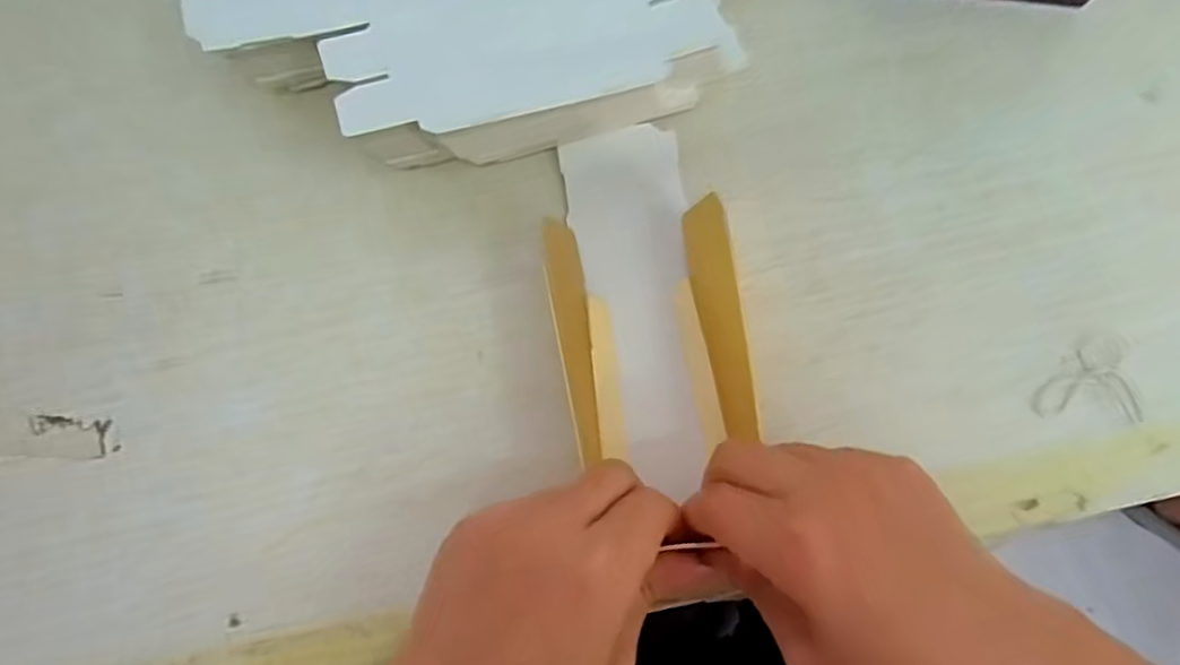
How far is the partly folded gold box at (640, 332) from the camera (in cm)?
27.8
